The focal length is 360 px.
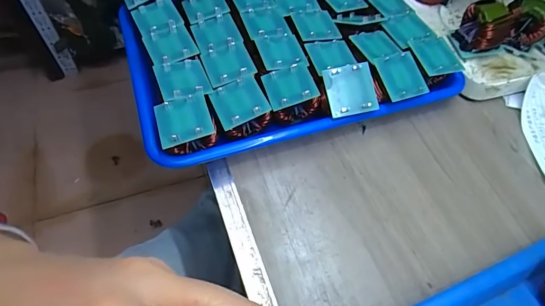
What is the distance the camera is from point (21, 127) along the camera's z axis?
1.47m

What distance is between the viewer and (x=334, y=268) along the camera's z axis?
293 millimetres

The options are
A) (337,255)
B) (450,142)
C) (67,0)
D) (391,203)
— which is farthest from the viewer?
(67,0)

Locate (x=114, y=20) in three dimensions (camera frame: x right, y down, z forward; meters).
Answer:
(-0.600, -0.503, 1.373)

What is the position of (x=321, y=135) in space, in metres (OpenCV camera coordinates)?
(0.049, -0.018, 0.368)

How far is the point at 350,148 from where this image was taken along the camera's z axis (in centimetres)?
36.2

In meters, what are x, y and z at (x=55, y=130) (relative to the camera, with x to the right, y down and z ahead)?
(-0.880, -0.089, 1.467)

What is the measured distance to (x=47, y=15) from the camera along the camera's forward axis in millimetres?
1215

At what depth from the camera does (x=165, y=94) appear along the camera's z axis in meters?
0.32

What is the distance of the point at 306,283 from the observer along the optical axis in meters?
0.29

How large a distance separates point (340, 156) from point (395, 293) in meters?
0.13

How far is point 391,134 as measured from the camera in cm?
37.2

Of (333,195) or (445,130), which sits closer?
(333,195)

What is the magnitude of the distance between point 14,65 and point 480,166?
158.0cm

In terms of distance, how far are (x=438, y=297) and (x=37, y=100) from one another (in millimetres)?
1608

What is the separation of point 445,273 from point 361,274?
70 millimetres

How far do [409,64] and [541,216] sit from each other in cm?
18.4

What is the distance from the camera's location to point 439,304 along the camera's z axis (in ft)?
0.83

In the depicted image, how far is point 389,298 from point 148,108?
263 mm

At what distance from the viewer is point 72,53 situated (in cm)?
135.3

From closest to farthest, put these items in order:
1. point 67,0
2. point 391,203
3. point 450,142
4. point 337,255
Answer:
point 337,255 → point 391,203 → point 450,142 → point 67,0

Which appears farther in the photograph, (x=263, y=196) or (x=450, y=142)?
(x=450, y=142)

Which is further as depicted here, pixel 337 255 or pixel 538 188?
pixel 538 188
